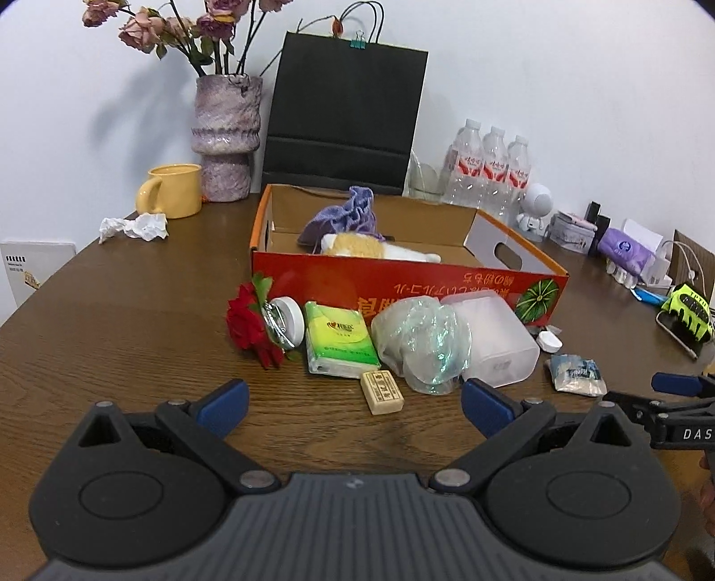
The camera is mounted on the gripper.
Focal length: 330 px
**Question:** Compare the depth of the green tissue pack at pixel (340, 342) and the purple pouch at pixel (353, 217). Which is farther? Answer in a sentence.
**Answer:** Between the green tissue pack at pixel (340, 342) and the purple pouch at pixel (353, 217), the more distant from the lens is the purple pouch.

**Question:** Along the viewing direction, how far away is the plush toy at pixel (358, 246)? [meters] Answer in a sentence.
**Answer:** In camera coordinates, the plush toy at pixel (358, 246) has a depth of 0.29 m.

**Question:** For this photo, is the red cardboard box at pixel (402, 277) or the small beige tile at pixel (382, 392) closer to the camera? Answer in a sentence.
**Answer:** Out of the red cardboard box at pixel (402, 277) and the small beige tile at pixel (382, 392), closest to the camera is the small beige tile.

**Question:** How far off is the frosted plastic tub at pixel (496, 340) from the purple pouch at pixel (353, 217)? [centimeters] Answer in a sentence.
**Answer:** A straight line from the purple pouch at pixel (353, 217) to the frosted plastic tub at pixel (496, 340) would be 18 cm long.

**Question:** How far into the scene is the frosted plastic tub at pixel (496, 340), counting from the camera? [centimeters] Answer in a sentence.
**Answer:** From where the picture was taken, the frosted plastic tub at pixel (496, 340) is about 24 cm away.

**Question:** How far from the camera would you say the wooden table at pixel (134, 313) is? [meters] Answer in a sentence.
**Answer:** The camera is separated from the wooden table at pixel (134, 313) by 0.27 m.

